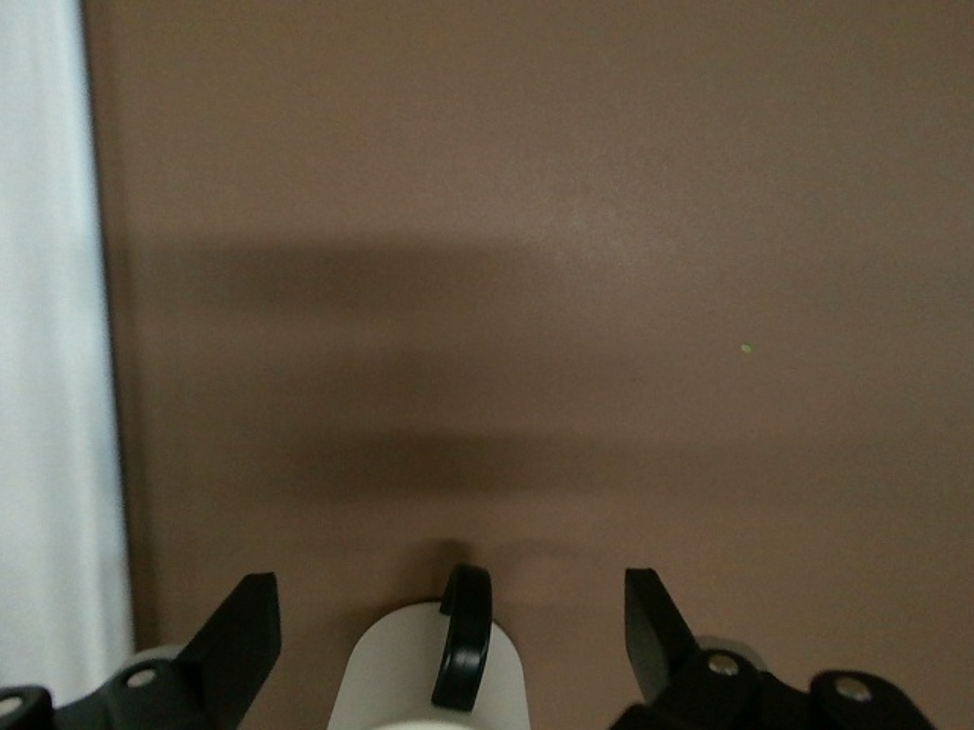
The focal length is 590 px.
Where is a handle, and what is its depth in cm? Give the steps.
Pixel: (464, 636)
Edge pixels: (446, 636), (489, 641)
Apparent span = sqrt((489 - 446)^2 + (641 - 636)^2) = 43 px
Real span ≈ 1.6 cm
Distance from the camera = focal length * real span / apparent span = 590 * 1.6 / 43 = 22.0 cm
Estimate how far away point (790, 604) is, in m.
0.290
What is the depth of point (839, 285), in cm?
26.2
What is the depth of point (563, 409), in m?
0.271
